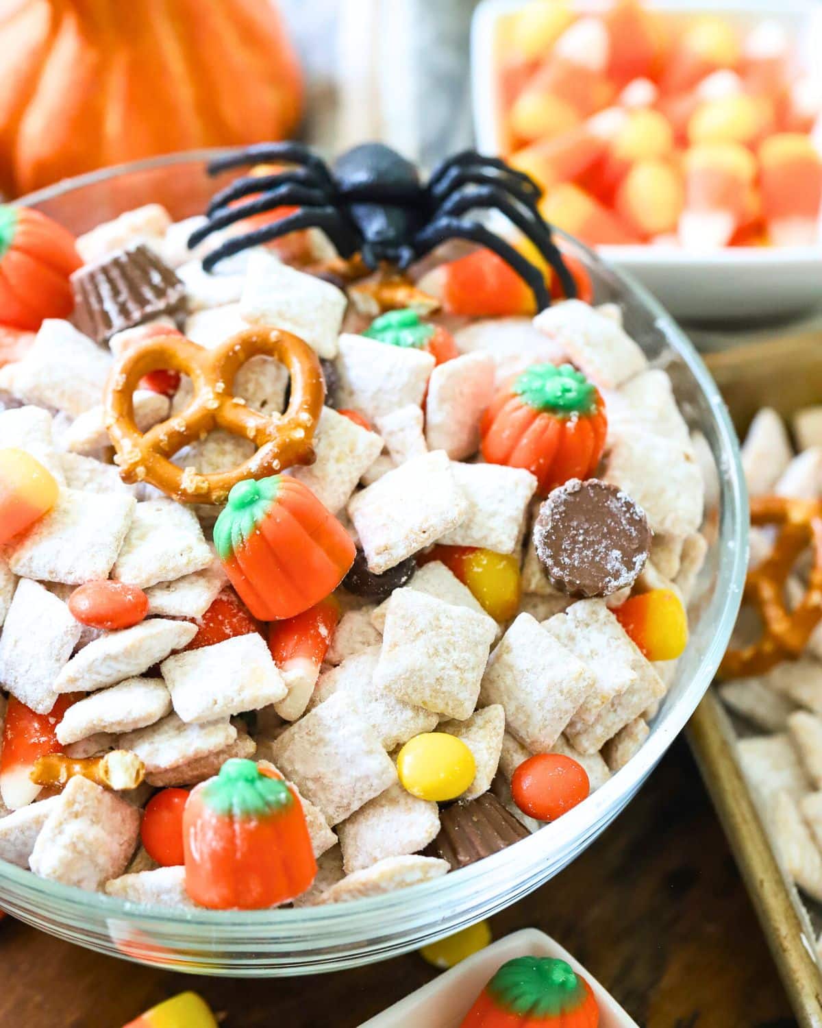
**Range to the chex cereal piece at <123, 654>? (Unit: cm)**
22 centimeters

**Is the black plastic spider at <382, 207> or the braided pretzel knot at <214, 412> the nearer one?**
The braided pretzel knot

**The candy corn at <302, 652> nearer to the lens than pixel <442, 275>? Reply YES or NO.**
YES

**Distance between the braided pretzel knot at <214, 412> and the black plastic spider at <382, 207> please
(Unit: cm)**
7 centimeters

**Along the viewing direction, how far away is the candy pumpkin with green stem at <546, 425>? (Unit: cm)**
25 centimeters

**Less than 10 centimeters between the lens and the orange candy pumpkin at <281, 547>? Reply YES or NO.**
NO

